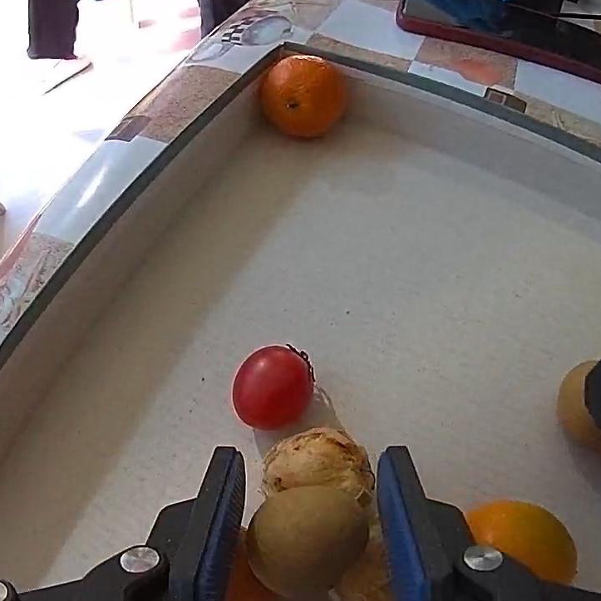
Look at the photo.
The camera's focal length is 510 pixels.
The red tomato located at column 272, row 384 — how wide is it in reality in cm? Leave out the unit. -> 2.3
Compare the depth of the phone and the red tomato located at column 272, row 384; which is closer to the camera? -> red tomato
